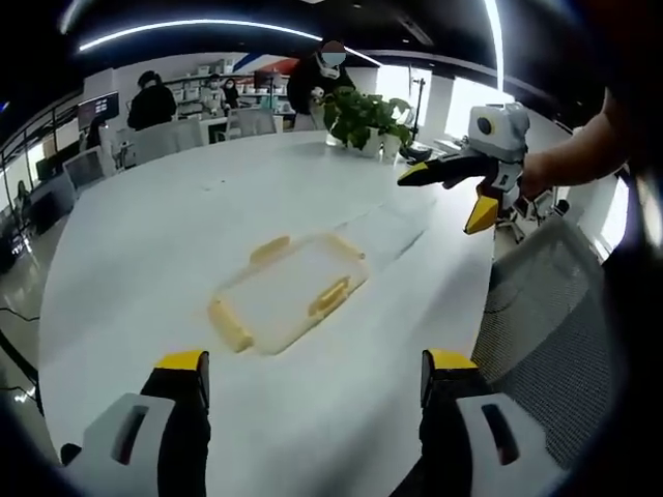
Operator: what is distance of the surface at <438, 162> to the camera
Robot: 25.5 cm
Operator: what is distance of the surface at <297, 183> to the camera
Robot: 50.5 cm
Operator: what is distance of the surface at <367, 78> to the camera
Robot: 498.6 cm
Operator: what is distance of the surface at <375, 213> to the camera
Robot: 42.0 cm
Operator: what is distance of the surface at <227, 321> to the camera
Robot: 20.0 cm
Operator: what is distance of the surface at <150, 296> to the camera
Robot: 20.4 cm
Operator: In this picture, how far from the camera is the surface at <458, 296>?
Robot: 26.1 cm
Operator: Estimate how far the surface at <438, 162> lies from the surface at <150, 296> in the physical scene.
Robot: 41.6 cm
